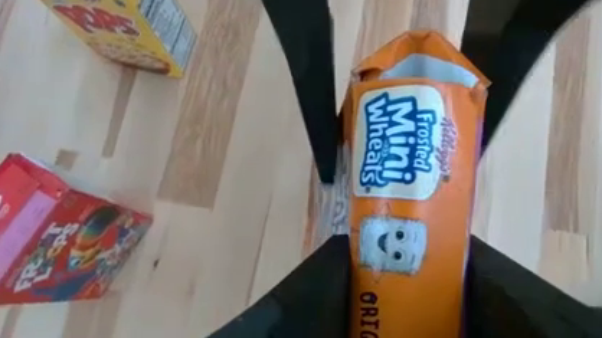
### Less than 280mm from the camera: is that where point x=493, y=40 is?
Yes

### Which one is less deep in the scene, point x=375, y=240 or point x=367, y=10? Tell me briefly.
Point x=375, y=240 is nearer the lens.

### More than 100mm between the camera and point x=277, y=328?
No

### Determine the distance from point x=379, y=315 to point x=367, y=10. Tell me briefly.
Just about 369mm.

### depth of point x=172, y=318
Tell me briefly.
The camera is 363mm from point x=172, y=318.

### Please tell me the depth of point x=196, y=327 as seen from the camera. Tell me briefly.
Looks like 360mm.

